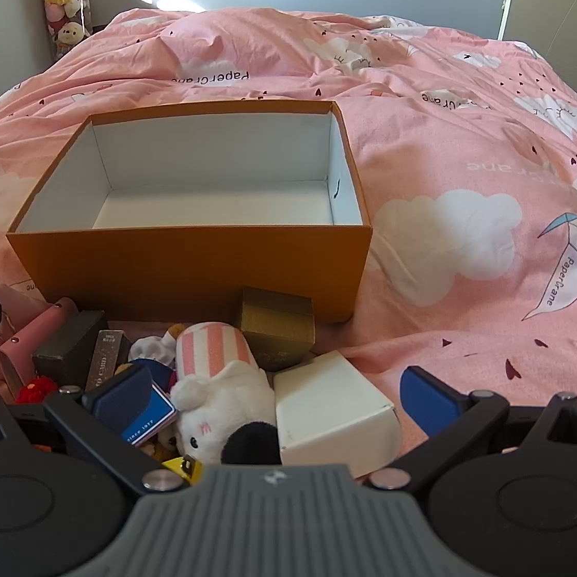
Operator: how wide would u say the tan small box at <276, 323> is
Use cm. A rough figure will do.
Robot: 6
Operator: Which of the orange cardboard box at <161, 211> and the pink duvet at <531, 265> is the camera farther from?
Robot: orange cardboard box
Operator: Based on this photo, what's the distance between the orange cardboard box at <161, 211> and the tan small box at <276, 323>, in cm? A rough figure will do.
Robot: 25
